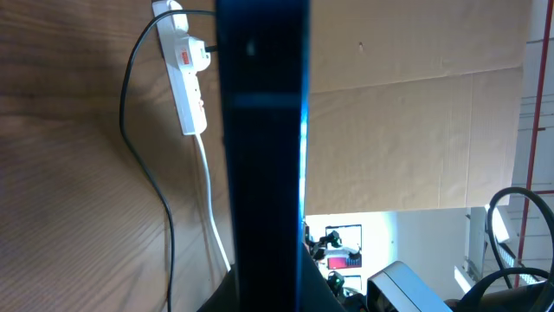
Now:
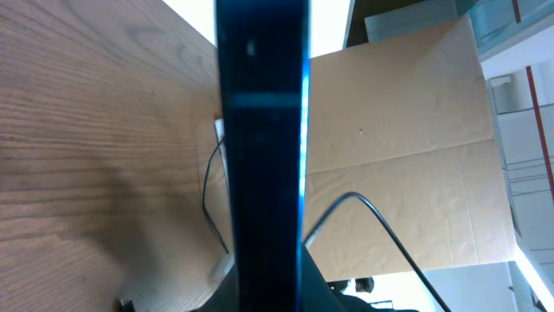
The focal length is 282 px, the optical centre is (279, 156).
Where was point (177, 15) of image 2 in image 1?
out of view
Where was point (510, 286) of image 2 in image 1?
[468, 214]
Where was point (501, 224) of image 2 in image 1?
[501, 167]
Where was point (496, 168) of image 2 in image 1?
[513, 104]
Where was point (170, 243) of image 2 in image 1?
[42, 199]
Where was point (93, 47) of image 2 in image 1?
out of view
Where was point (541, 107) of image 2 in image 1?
[552, 39]
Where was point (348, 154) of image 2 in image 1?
[341, 74]
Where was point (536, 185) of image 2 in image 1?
[519, 124]
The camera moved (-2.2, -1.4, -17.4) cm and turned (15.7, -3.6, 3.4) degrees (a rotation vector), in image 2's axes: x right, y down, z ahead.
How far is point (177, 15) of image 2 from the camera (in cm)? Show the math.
In image 1: out of view, so can't triangulate
Depth by eye ≈ 55.4 cm
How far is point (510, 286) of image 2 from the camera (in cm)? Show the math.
In image 1: (468, 214)
Lens distortion: small
Without the rotation = (468, 214) rotated by (-15.7, 3.6, -3.4) degrees = (522, 293)
Disparity in x = 522 − 510 = 12 px
Pixels from centre = 522 − 279 = 243 px
Depth = (focal length × move right − pixels from centre × move ahead) / disparity = (282 × (-2.2) − 243 × (-17.4)) / 12 = (-620.4 − (-4228.2)) / 12 = 3607.8 / 12 = 300.7 cm
